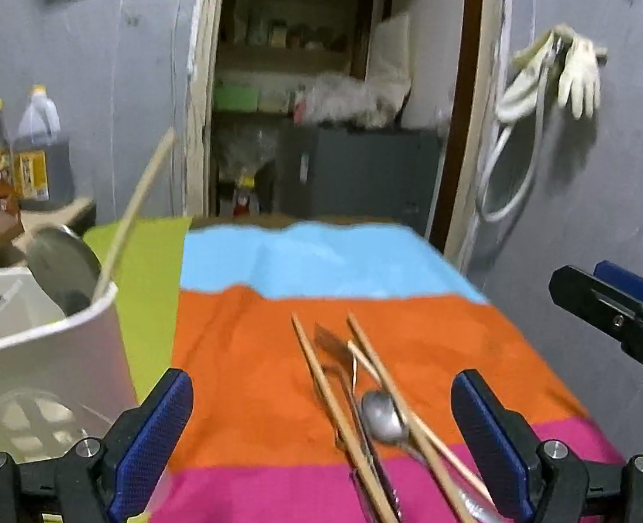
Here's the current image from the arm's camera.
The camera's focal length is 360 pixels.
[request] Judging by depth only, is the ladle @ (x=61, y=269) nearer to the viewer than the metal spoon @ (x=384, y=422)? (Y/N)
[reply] Y
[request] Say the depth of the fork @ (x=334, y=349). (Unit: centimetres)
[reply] 29.1cm
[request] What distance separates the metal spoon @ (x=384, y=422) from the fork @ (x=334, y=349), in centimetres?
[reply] 8.1cm
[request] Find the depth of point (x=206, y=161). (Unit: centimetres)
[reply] 74.5cm
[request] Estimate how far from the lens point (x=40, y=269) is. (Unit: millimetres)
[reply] 123mm
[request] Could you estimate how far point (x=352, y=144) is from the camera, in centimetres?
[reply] 114.8cm
